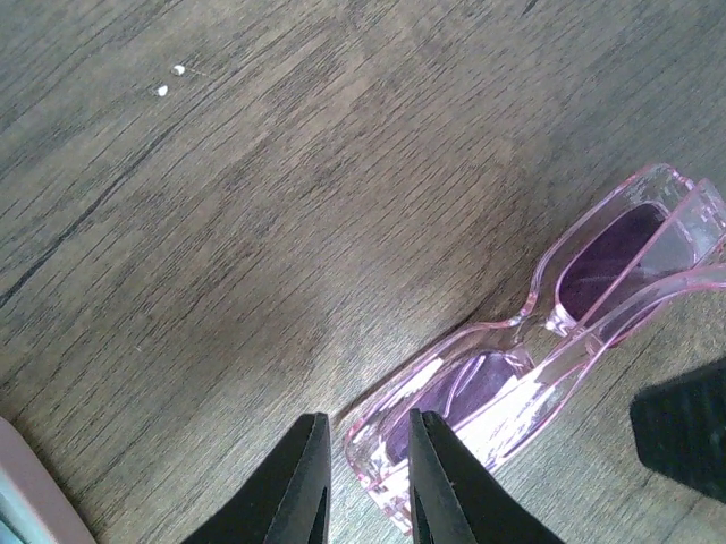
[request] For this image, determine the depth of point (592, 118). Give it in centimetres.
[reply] Around 15.3 centimetres
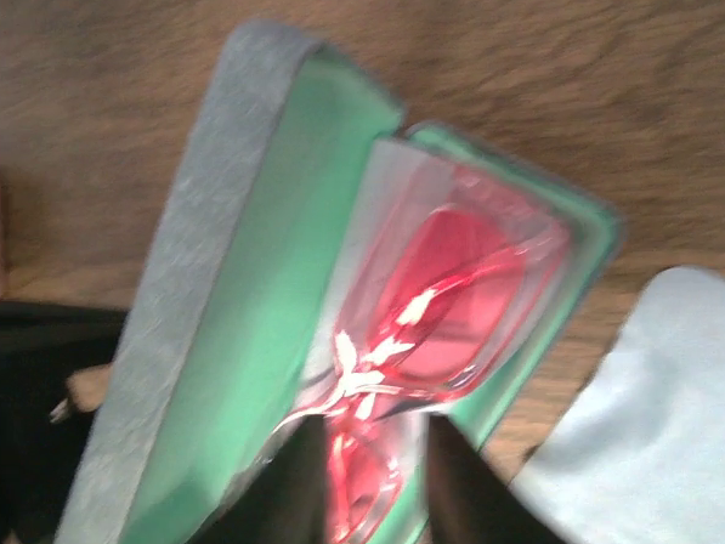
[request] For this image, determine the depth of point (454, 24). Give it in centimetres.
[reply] Around 14.7 centimetres
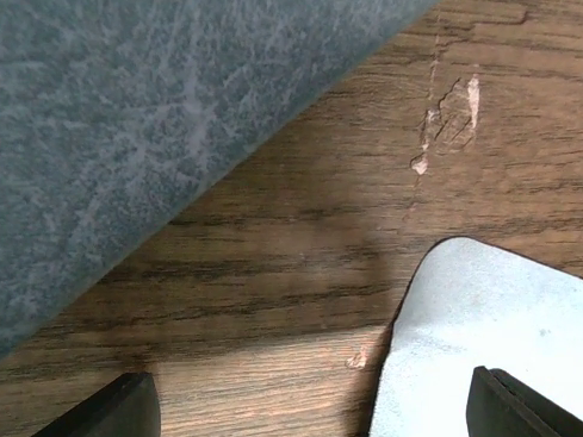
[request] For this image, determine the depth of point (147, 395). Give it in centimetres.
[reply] Around 9.0 centimetres
